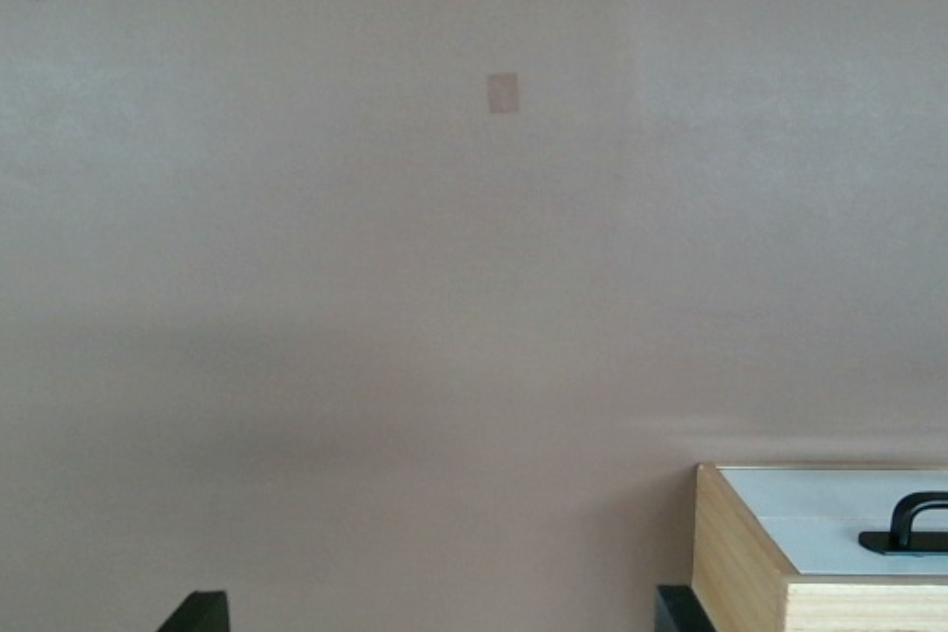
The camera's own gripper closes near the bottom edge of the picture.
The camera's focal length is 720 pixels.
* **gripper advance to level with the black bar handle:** 26.6 cm
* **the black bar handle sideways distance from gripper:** Right by 26.9 cm
